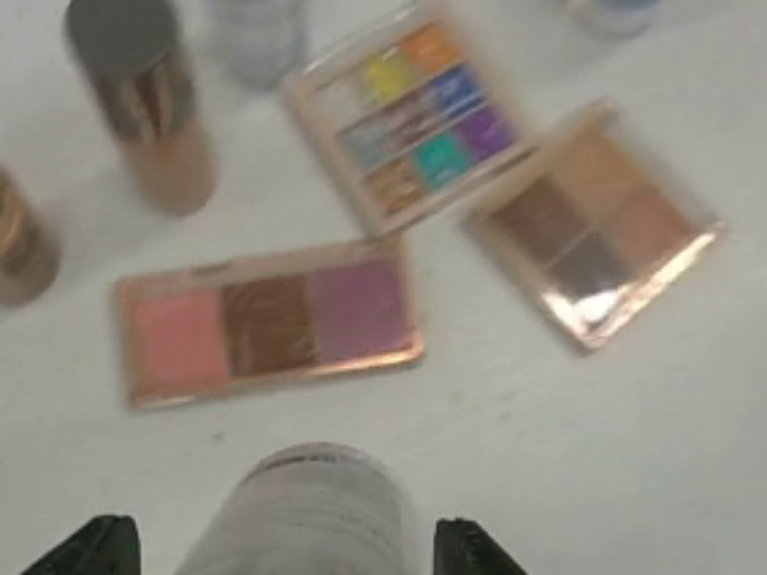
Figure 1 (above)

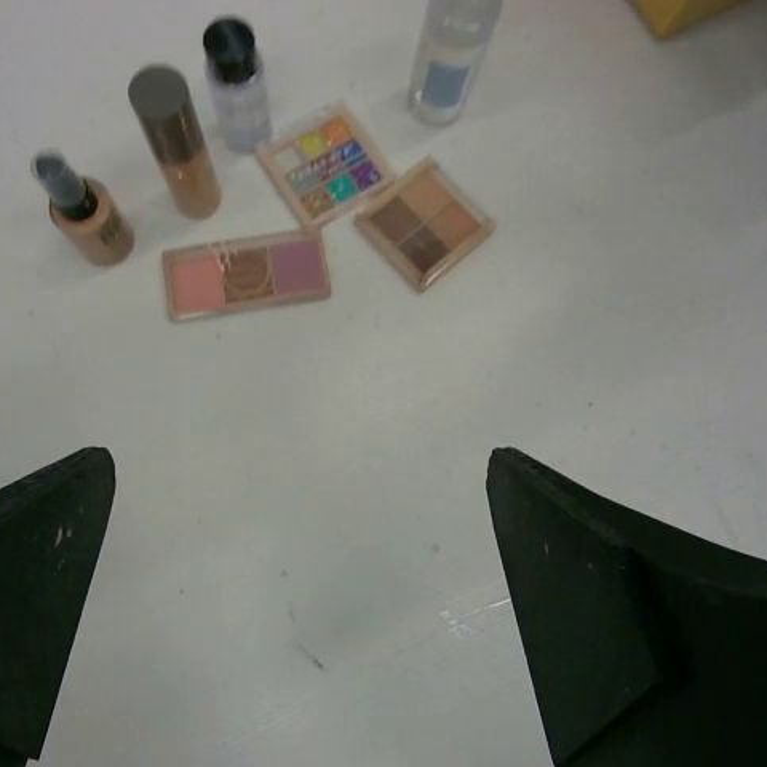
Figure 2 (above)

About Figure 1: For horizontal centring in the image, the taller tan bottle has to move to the right.
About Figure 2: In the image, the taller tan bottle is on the left.
